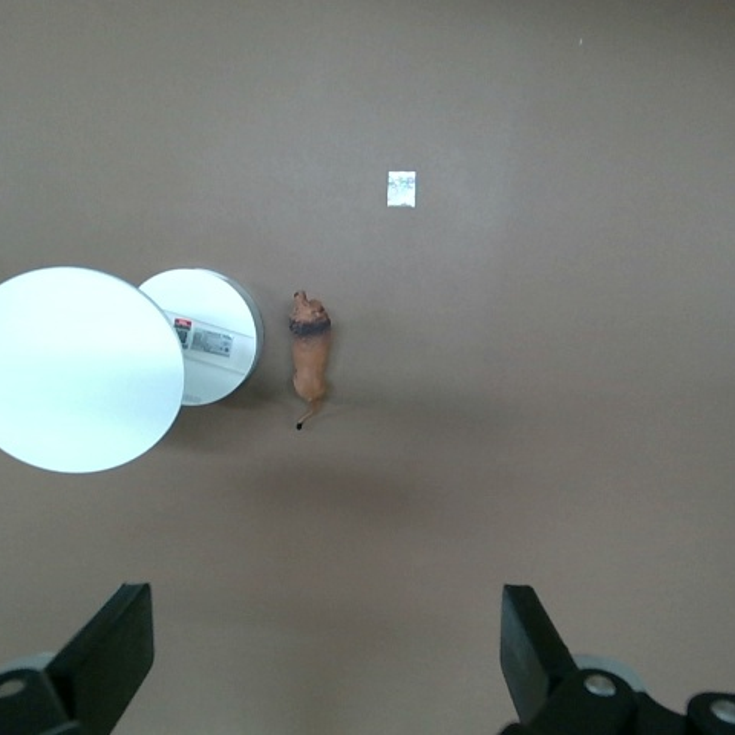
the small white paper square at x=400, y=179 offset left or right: Right by 39 mm.
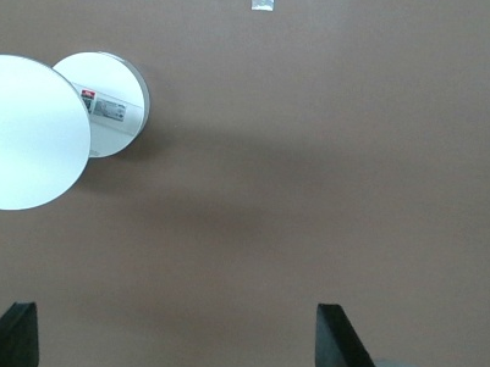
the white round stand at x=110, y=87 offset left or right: Left by 96 mm.
